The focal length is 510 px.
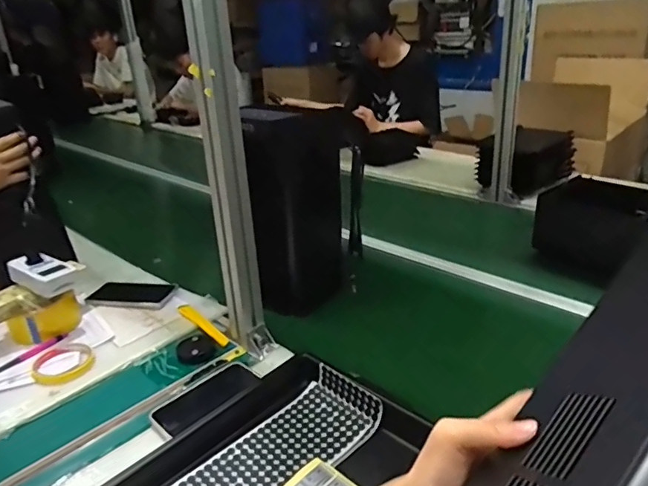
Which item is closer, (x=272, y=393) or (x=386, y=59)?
(x=272, y=393)

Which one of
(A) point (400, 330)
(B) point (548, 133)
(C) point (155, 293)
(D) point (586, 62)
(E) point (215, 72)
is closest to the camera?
(E) point (215, 72)

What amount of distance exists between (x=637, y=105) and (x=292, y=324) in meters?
1.797

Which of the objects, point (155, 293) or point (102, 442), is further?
point (155, 293)

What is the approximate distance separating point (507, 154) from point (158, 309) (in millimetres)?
983

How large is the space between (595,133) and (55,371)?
1.573 metres

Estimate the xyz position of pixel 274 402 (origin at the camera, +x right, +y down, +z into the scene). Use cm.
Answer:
(-6.6, 21.6, 69.9)

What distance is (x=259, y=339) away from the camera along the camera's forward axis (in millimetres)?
835

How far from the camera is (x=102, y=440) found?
2.213 feet

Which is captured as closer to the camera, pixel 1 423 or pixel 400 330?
pixel 1 423

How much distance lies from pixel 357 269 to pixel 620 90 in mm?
1662

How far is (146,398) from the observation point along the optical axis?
75.5 centimetres

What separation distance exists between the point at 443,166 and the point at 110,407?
54.56 inches

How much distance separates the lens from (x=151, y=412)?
0.709 m

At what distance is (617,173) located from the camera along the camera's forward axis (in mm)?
1922

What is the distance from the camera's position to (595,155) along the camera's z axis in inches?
63.64

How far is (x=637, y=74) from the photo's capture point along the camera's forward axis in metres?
1.967

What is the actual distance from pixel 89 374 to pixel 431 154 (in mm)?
1416

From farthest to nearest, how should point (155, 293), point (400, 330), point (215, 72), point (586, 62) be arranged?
point (586, 62) → point (155, 293) → point (400, 330) → point (215, 72)

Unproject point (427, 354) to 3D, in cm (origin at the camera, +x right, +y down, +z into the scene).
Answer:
(18.4, 19.6, 90.2)

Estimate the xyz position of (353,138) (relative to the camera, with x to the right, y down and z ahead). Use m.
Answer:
(0.112, -0.394, 1.934)

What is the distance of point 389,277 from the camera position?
36.08 inches

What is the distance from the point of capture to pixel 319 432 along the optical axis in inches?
25.33
